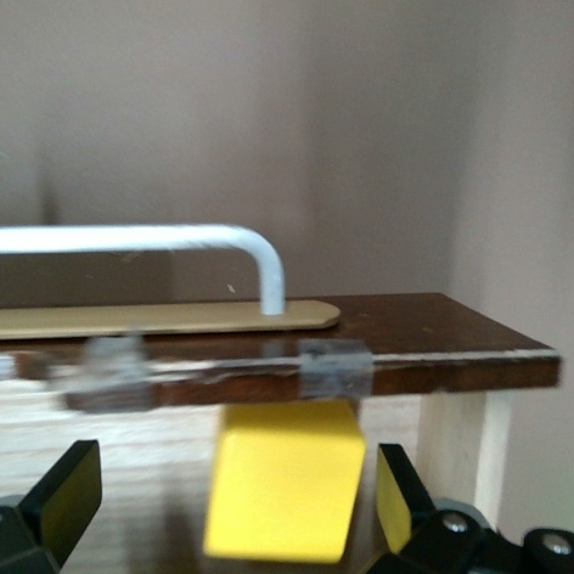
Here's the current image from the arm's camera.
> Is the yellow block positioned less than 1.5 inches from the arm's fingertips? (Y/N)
Y
